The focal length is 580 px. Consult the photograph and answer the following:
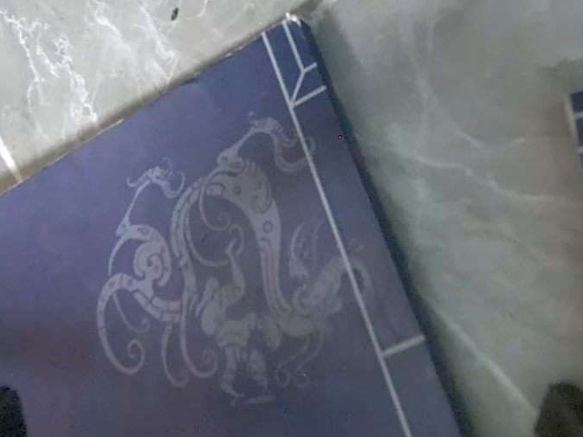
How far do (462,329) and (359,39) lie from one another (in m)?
0.060

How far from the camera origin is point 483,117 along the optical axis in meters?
0.115

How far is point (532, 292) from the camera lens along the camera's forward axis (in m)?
0.110

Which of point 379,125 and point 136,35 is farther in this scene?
point 136,35

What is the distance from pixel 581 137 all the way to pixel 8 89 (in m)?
0.170

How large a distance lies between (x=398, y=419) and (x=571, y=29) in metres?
0.074

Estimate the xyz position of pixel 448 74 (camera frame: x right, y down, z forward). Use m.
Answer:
(0.032, -0.028, 0.118)

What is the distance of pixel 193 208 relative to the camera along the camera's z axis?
13.5cm

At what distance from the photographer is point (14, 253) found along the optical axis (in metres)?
0.159

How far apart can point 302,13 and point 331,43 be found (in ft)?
0.037

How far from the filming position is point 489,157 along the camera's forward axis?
0.375ft

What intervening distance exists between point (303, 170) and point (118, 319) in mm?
56

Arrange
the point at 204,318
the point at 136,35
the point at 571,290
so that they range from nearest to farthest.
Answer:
the point at 571,290, the point at 204,318, the point at 136,35

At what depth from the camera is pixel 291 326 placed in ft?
0.400

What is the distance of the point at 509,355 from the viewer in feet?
0.366

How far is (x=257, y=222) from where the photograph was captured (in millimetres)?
127

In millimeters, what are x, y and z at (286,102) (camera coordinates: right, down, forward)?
(-1, -24, 127)

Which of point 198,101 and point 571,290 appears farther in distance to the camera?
point 198,101

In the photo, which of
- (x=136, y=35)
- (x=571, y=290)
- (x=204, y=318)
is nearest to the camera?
(x=571, y=290)

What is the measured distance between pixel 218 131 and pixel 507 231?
64 millimetres

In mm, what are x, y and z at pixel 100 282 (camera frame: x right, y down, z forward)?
(-46, 13, 146)

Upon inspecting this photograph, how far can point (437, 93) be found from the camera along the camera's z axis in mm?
119

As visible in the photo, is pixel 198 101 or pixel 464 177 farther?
pixel 198 101
